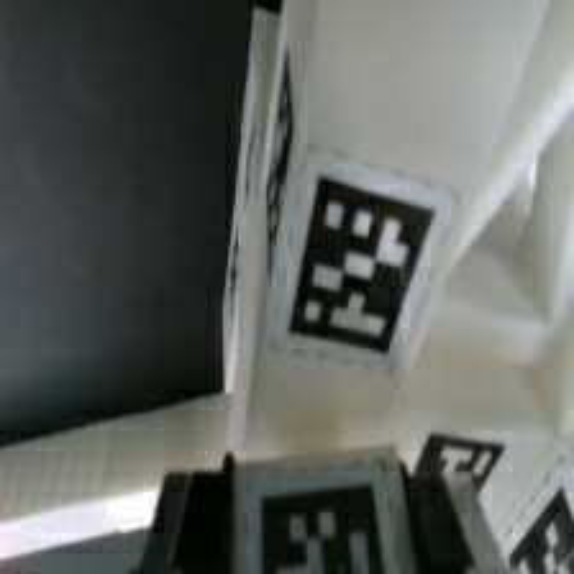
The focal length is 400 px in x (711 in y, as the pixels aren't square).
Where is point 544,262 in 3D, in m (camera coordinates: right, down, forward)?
(0.059, -0.003, 0.094)

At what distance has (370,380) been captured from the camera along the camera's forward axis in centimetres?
8.5

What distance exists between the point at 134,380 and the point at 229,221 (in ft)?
0.278

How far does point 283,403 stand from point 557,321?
6.4cm

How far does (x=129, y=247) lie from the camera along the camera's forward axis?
0.629 ft

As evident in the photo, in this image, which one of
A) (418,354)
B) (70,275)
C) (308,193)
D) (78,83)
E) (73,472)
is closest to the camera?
(308,193)

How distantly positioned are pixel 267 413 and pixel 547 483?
71mm

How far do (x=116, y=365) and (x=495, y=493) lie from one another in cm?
18.8

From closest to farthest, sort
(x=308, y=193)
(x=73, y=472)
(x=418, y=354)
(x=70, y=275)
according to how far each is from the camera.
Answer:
(x=308, y=193)
(x=418, y=354)
(x=70, y=275)
(x=73, y=472)

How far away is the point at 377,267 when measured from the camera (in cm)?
7.3

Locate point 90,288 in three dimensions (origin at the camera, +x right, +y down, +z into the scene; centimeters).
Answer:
(-9.8, 0.1, 20.0)

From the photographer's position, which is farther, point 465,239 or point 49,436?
point 49,436

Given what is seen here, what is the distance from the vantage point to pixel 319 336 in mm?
79

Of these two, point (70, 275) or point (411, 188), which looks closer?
point (411, 188)

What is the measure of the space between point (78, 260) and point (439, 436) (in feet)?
0.556

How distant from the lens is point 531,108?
74 mm

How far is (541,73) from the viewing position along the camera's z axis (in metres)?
0.072

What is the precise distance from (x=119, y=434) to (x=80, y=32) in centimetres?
13.3

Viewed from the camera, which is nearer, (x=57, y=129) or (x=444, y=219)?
(x=444, y=219)

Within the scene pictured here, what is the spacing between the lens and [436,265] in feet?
0.240

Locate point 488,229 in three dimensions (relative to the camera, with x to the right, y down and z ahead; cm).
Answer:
(5.1, -0.8, 10.6)

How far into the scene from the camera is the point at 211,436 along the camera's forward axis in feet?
0.748

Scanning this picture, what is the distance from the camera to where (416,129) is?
6.2 centimetres
